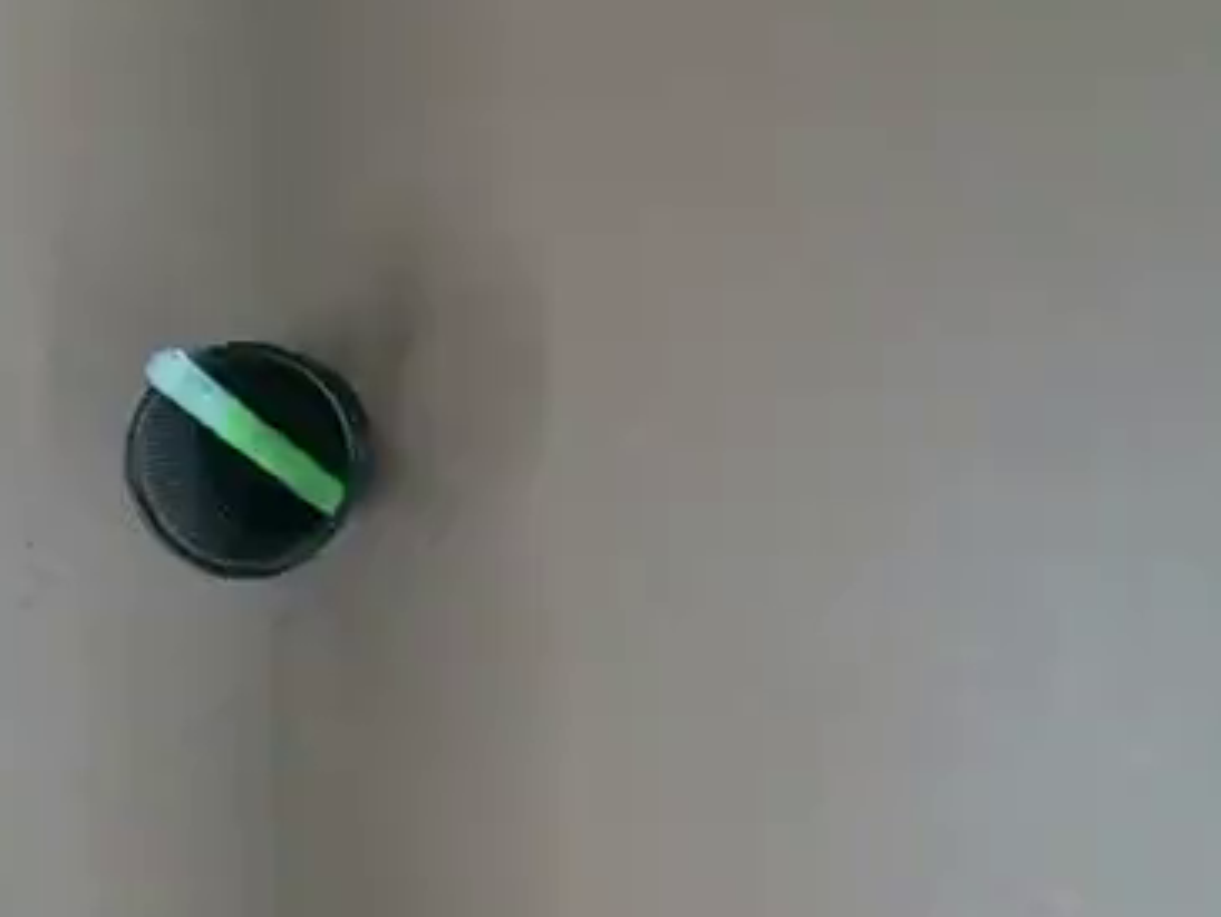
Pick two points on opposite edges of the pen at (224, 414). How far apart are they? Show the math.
Physical size: about 9.1 cm
Opposite edges: (155, 359), (338, 506)
Size in pixels = sqrt((338 - 155)^2 + (506 - 359)^2) = 235 px
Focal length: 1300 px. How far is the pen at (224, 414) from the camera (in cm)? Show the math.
Depth = focal length * physical size / size in pixels = 1300 * 9.1 / 235 = 50.3 cm
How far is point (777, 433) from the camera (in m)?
0.577
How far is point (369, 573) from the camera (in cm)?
59.0
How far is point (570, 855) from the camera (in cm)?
59.7
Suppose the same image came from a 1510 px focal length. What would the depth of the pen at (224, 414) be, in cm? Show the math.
Depth = focal length * physical size / size in pixels = 1510 * 9.1 / 235 = 58.5 cm
